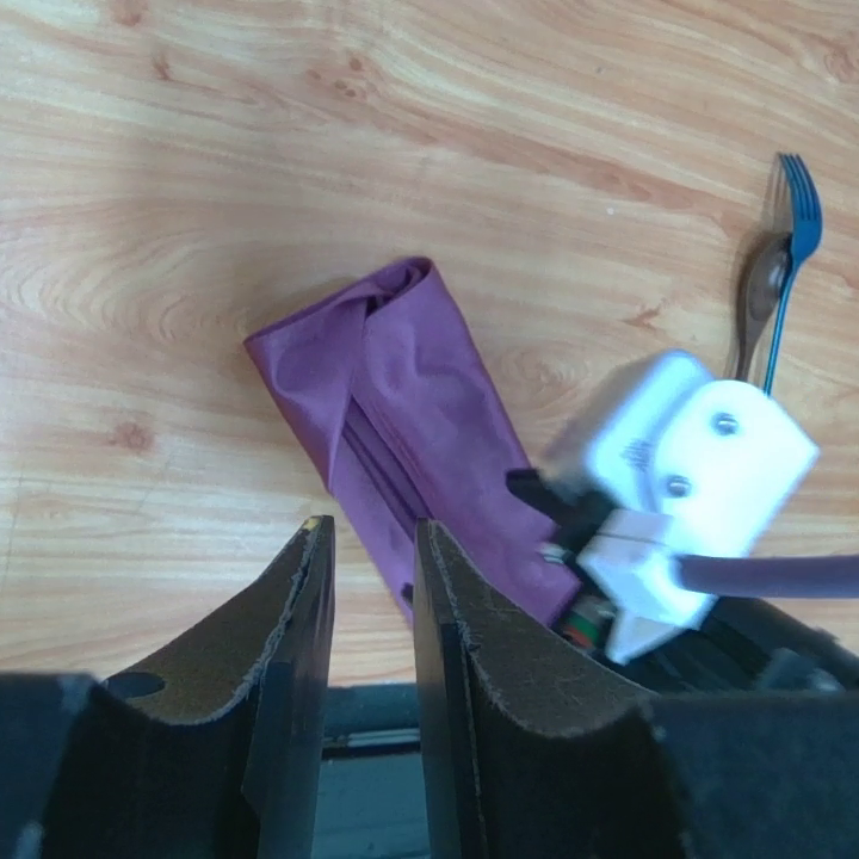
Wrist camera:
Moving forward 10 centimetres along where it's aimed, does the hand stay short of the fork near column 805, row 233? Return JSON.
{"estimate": true}
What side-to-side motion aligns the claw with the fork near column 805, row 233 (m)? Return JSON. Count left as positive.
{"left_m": -0.230}
